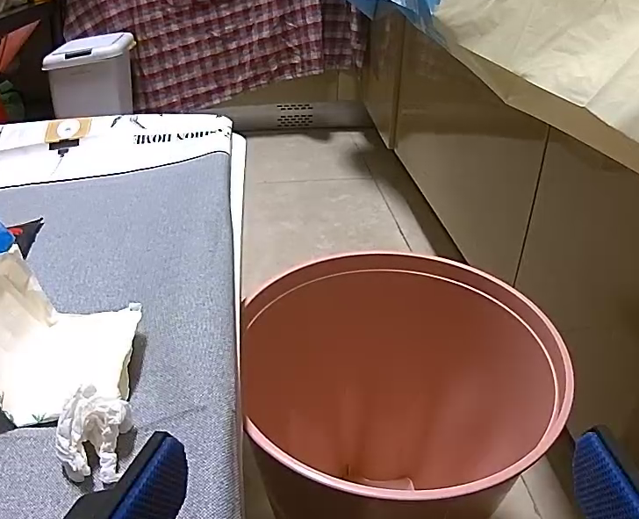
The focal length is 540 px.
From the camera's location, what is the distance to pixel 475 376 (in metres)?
0.462

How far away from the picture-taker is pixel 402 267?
1.540 feet

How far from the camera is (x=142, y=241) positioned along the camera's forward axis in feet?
1.352

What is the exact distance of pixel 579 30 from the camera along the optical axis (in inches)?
13.61

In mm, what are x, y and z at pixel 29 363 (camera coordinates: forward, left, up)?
(284, 174, -58)

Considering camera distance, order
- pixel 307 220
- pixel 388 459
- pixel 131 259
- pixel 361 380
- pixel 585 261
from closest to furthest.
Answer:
pixel 131 259
pixel 585 261
pixel 361 380
pixel 388 459
pixel 307 220

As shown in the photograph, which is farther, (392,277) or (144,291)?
(392,277)

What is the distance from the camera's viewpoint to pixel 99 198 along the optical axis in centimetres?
48.8

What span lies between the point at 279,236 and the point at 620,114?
2.715 ft

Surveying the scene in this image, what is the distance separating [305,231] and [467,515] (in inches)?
31.83

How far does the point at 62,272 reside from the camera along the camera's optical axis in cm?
38.1

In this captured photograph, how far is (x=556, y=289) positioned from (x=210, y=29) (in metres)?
1.126

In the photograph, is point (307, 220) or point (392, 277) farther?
point (307, 220)

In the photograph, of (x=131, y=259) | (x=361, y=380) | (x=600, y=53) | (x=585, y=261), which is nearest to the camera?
(x=600, y=53)

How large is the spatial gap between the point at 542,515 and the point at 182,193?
1.617 ft

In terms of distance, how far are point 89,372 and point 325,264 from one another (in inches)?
9.24

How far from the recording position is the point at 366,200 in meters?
1.176

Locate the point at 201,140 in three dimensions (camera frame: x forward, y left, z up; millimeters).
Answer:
(583, 133, 132)

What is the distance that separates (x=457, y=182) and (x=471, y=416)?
429 millimetres

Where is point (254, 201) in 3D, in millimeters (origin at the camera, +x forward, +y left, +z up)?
(1169, 141, 126)

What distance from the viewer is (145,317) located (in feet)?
1.081

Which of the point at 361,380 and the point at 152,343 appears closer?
the point at 152,343

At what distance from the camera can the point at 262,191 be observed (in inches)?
47.81
